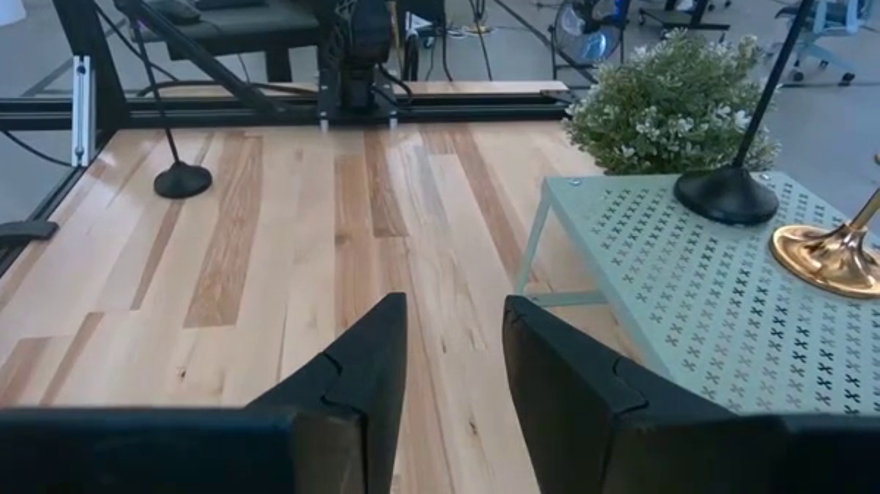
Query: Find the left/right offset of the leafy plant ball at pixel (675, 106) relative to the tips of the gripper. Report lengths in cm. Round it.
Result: Right by 22 cm.
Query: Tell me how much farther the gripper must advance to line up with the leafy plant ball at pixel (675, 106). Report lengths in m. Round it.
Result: 0.34 m.
